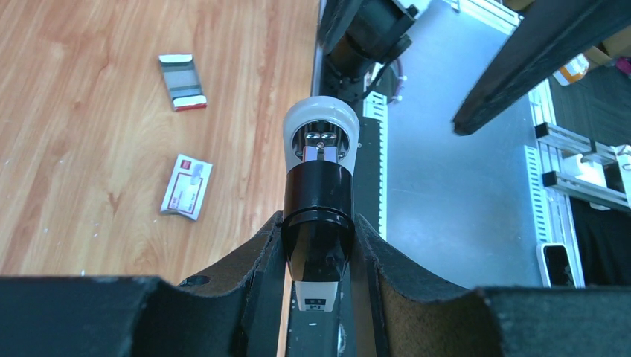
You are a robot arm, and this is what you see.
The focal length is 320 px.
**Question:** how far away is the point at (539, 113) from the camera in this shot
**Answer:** about 70.9 centimeters

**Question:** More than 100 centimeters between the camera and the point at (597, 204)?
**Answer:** no

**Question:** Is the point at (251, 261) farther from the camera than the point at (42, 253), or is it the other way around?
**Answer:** the point at (42, 253)

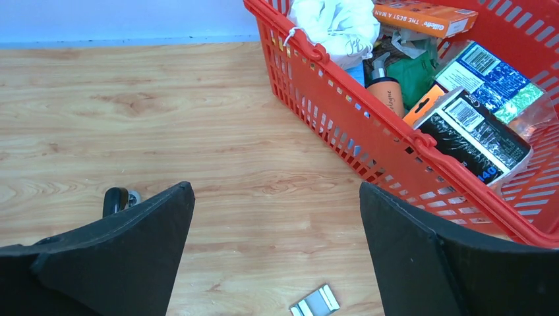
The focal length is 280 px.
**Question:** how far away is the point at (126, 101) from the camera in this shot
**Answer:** about 57.0 centimeters

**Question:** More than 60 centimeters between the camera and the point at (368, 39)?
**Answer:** no

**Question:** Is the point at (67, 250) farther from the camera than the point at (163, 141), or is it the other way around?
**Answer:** the point at (163, 141)

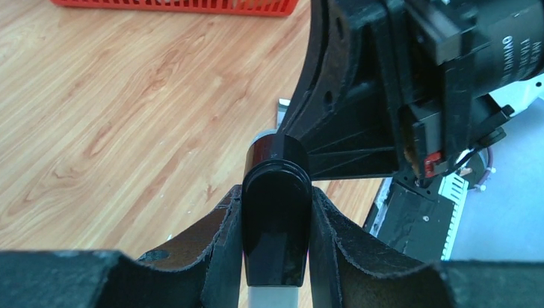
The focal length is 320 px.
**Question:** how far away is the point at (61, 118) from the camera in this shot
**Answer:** about 43.0 centimeters

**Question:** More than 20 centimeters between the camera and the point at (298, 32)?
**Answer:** yes

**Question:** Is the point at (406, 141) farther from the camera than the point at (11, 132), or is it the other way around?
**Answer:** the point at (11, 132)

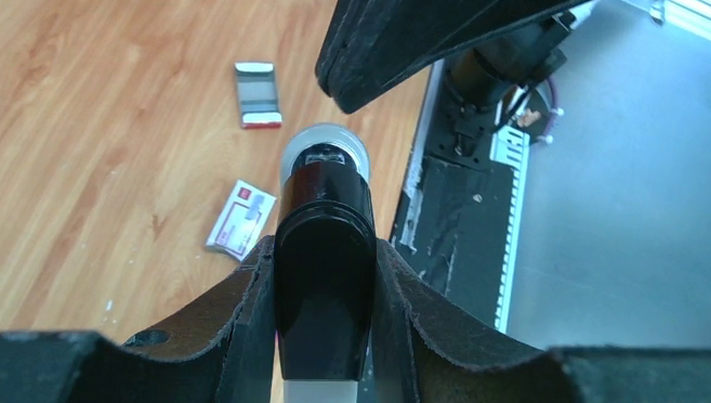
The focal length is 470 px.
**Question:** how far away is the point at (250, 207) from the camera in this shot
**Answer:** about 41.4 centimeters

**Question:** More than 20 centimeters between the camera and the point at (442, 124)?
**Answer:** yes

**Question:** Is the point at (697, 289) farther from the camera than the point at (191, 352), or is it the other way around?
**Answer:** the point at (697, 289)

